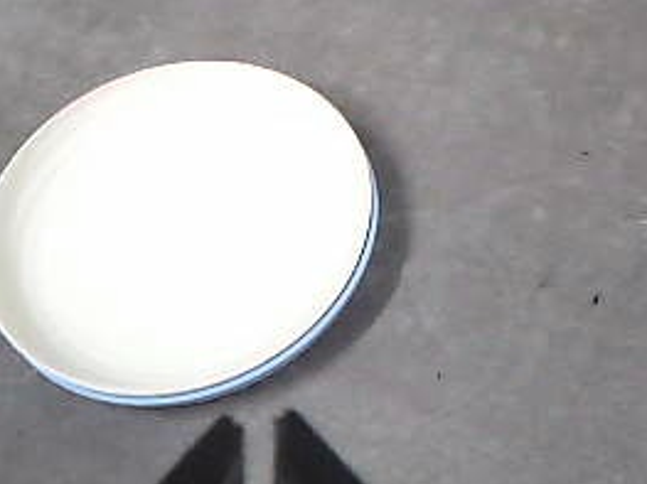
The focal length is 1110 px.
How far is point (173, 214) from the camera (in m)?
0.582
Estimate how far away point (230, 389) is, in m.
0.502
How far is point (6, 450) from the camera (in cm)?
53.1
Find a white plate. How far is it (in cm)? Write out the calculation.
Position in the image: (173, 227)
Edges: (38, 372), (317, 94)
Size in the image = √((317 − 38)² + (372 − 94)²) = 394 px
Actual size ≈ 20.0 cm
Depth = focal length × actual size ÷ size in the image = 1110 × 20.0 ÷ 394 = 56.3 cm
